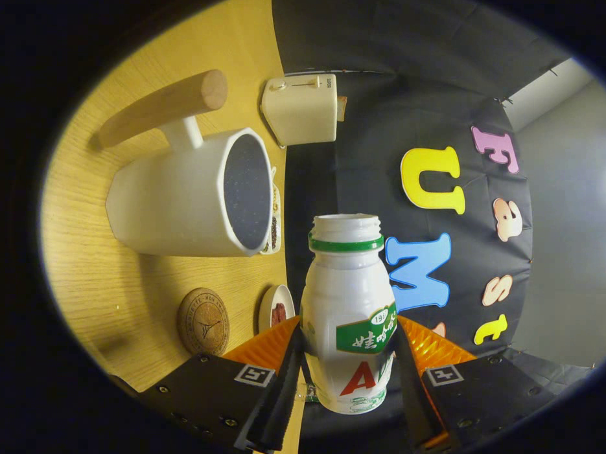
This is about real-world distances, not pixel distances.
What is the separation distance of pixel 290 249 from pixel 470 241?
794 millimetres

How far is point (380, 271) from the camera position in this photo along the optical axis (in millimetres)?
100

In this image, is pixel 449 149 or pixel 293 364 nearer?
pixel 293 364

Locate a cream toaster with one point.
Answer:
(301, 109)

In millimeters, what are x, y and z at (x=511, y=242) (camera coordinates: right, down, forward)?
(1050, 82, 693)

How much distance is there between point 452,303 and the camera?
71.0 centimetres

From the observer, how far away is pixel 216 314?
21.8cm

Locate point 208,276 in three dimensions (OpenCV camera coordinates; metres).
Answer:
(-0.117, 0.065, 0.232)

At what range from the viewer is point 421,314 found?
0.726 metres

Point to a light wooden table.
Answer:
(101,265)

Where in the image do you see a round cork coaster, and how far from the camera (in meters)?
(203, 321), 0.189 meters

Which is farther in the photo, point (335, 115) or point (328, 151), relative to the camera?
point (328, 151)

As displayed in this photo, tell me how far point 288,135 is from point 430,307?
93.3cm

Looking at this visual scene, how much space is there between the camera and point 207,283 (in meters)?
0.227

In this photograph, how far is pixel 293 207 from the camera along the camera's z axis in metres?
0.837

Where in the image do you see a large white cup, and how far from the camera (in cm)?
(185, 197), 8.2 cm

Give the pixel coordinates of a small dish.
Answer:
[275, 307]

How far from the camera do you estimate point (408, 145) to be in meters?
0.813

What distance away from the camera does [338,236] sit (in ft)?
0.319

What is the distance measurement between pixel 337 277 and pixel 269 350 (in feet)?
0.195

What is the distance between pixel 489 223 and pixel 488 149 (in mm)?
506
